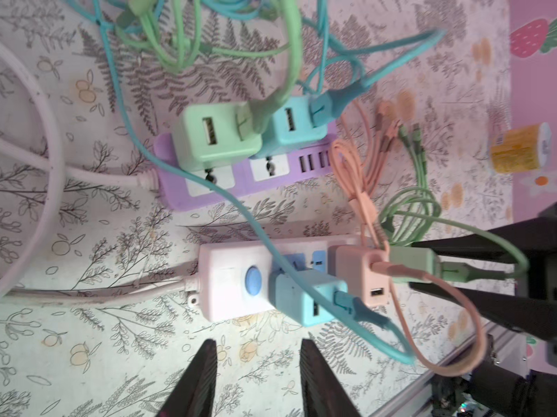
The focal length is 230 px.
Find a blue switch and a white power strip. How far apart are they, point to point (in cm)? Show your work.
Blue switch: pixel (253, 280), depth ~ 17.8 cm
White power strip: pixel (228, 285), depth ~ 17.0 cm
Difference across the image ~ 1.8 cm
Depth difference = 17.8 - 17.0 = 0.8 cm
Distance = sqrt(difference across the image**2 + depth difference**2) = sqrt(1.8**2 + 0.8**2) = 2.0 cm
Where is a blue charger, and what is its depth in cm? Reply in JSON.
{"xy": [304, 295], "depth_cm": 14.9}
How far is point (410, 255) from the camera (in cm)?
19.0
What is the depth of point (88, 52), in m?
0.154
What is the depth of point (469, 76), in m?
0.400
